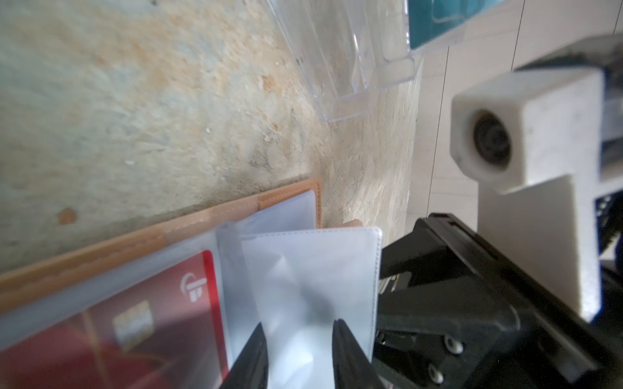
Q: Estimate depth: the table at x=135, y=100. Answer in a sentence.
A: Relative to the camera, the table at x=135, y=100 sits at a depth of 63 mm.
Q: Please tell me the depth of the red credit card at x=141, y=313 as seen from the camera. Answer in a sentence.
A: In camera coordinates, the red credit card at x=141, y=313 has a depth of 68 mm.
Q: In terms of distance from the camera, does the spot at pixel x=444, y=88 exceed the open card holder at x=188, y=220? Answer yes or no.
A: Yes.
